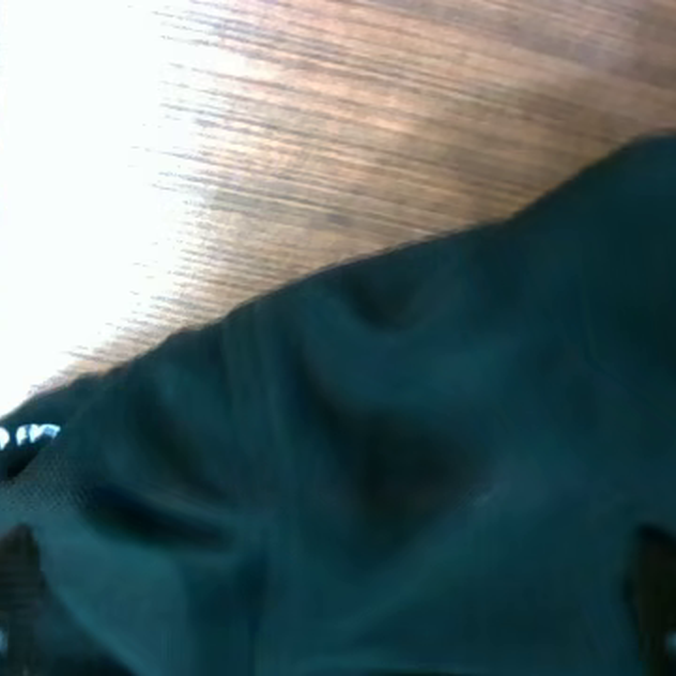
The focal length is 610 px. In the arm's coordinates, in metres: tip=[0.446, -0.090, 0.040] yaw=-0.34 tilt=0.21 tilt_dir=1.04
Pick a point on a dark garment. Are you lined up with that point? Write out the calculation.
Dark garment: pixel (340, 494)
Spot straight below the gripper: (327, 446)
Gap right in the picture ≈ 0.003 m
Gap up in the picture ≈ -0.012 m
Picture right, in the arm's axes = (cos(yaw), sin(yaw)) = (cos(-0.34), sin(-0.34)) = (0.943, -0.333)
Picture up, in the arm's axes = (-sin(yaw), cos(yaw)) = (0.333, 0.943)
Move = gap right · picture right + gap up · picture up = 0.003 · (0.943, -0.333) + (-0.012) · (0.333, 0.943) = (-0.001, -0.012) m
New position = tip + move = (0.446, -0.090) + (-0.001, -0.012) = (0.445, -0.102) m
Distance to move = √((-0.001)² + (-0.012)²) = 0.012 m
Lined up (within 0.02 m)? 0.012 < 0.02, so yes
